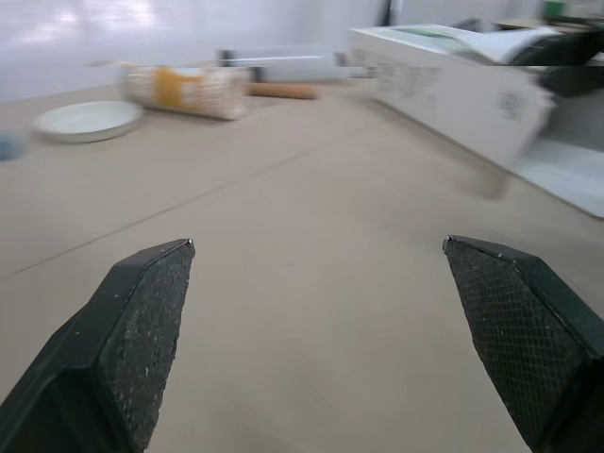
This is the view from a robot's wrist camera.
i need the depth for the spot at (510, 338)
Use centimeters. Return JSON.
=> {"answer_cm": 7.3}
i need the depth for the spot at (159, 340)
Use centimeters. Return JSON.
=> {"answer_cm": 7.5}
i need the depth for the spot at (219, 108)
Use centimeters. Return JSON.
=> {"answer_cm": 42.2}
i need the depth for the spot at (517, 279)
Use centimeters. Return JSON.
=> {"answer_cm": 7.0}
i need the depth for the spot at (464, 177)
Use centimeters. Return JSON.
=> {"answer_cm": 34.3}
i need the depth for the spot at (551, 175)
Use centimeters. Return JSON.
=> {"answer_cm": 35.0}
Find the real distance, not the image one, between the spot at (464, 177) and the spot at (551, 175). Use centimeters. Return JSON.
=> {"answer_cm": 8.8}
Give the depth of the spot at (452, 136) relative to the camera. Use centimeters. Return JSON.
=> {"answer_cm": 41.4}
